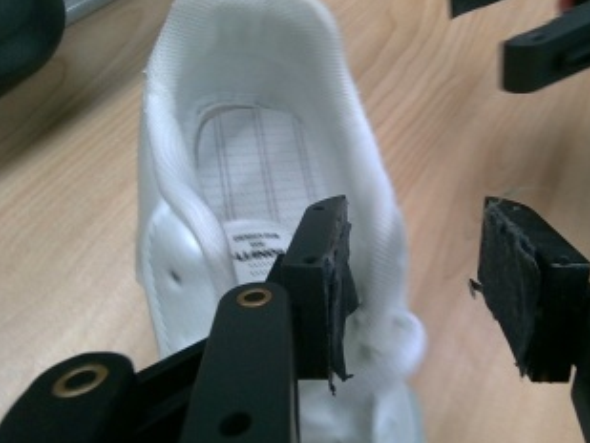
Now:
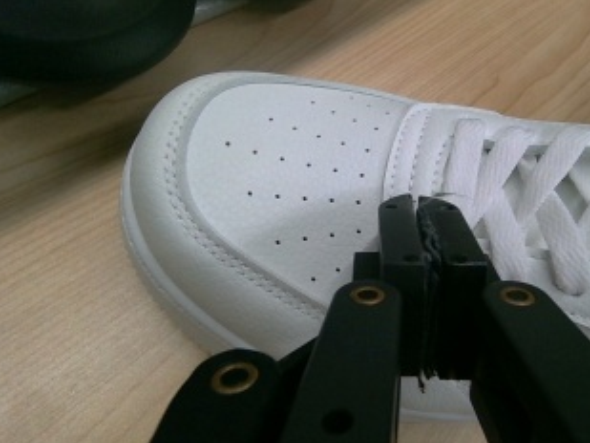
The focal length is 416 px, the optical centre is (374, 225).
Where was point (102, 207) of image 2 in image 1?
out of view
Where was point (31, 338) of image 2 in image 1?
out of view
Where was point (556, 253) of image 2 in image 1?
hidden
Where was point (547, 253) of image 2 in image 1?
hidden
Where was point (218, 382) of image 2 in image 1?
on the gripper
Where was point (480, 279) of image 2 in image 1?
on the gripper
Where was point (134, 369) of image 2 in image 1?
out of view
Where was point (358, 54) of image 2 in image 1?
[103, 127]
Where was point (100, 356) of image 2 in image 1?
out of view
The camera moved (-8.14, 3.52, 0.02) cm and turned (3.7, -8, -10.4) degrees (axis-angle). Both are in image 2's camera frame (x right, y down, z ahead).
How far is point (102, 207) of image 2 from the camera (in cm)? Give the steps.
Same point in image 1: out of view, so can't triangulate
Depth by eye ~ 14.7 cm
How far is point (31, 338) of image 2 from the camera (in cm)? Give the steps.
Same point in image 1: out of view, so can't triangulate
Depth by eye ~ 12.7 cm
